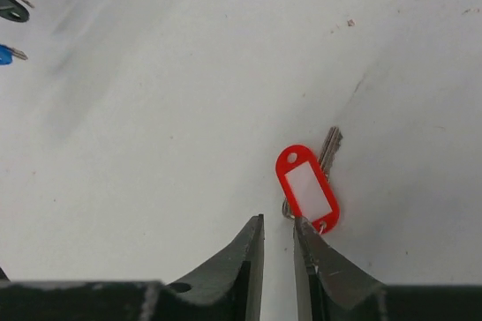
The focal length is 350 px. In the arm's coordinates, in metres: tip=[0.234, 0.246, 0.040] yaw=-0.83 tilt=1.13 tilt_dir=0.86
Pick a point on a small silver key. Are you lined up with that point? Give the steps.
Small silver key: pixel (331, 145)
Going straight down, the gripper lands at: (294, 231)
Error right in the picture ≈ 0.021 m
Error up in the picture ≈ 0.043 m
Picture right, in the arm's axes = (cos(yaw), sin(yaw)) = (cos(-0.83), sin(-0.83)) = (0.675, -0.738)
Picture up, in the arm's axes = (-sin(yaw), cos(yaw)) = (0.738, 0.675)
Move = error right × picture right + error up × picture up = 0.021 × (0.675, -0.738) + 0.043 × (0.738, 0.675) = (0.046, 0.014) m
Target = tip + move = (0.234, 0.246) + (0.046, 0.014) = (0.280, 0.260) m
Distance to move = √(0.046² + 0.014²) = 0.048 m
Lined up (within 0.02 m)? 0.048 ≥ 0.02, so no
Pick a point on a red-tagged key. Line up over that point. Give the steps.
Red-tagged key: pixel (307, 190)
Going straight down, the gripper lands at: (294, 231)
Error right in the picture ≈ 0.009 m
Error up in the picture ≈ 0.020 m
Picture right, in the arm's axes = (cos(yaw), sin(yaw)) = (cos(-0.83), sin(-0.83)) = (0.675, -0.738)
Picture up, in the arm's axes = (-sin(yaw), cos(yaw)) = (0.738, 0.675)
Move = error right × picture right + error up × picture up = 0.009 × (0.675, -0.738) + 0.020 × (0.738, 0.675) = (0.021, 0.007) m
Target = tip + move = (0.234, 0.246) + (0.021, 0.007) = (0.255, 0.253) m
Distance to move = √(0.021² + 0.007²) = 0.022 m
Lined up before moving (within 0.02 m)? 0.022 ≥ 0.02, so no
